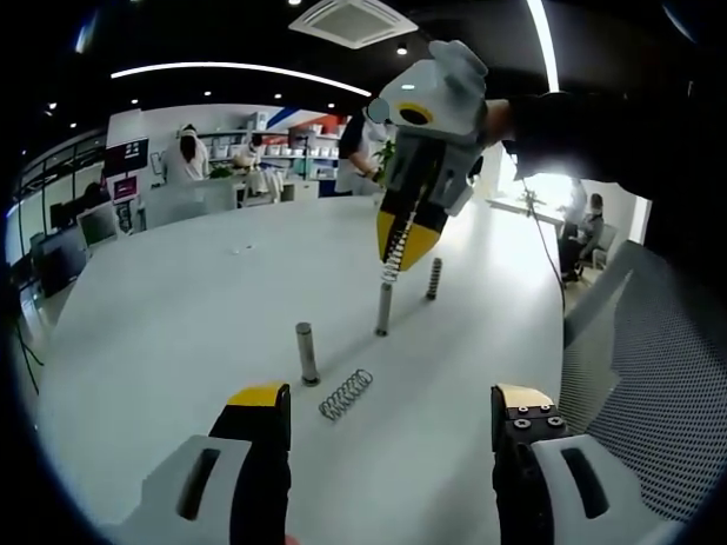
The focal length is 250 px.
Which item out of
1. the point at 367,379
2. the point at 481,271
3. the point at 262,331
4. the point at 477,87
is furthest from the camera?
the point at 481,271

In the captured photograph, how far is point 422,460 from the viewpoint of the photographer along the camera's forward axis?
0.132m

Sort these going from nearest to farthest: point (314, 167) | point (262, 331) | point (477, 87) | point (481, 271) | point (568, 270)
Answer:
point (477, 87) → point (262, 331) → point (481, 271) → point (568, 270) → point (314, 167)

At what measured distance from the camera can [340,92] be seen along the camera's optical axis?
3791 millimetres

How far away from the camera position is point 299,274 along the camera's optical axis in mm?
410

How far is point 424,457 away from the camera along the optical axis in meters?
0.135

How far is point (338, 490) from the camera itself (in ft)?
0.359

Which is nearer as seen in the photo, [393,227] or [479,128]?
[479,128]

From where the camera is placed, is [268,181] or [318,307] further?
[268,181]

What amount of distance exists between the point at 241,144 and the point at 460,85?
165.82 inches

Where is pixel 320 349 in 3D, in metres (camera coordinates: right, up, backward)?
(-0.044, -0.078, -0.242)

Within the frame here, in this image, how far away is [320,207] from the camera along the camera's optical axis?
107.3 centimetres

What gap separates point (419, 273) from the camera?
448 mm

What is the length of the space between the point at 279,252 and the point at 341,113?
4.825 meters

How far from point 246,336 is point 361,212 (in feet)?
2.658

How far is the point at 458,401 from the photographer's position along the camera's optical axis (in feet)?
0.601

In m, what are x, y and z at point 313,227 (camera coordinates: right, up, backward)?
(-0.150, 0.134, -0.724)

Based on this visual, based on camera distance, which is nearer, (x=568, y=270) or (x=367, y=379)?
(x=367, y=379)

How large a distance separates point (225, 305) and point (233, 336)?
0.076 meters

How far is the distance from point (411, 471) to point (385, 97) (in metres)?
0.269

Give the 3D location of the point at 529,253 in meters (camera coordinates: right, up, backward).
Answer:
(0.534, 0.065, -0.669)

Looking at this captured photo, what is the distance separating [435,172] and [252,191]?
2.528m

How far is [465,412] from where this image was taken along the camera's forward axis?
0.172 m
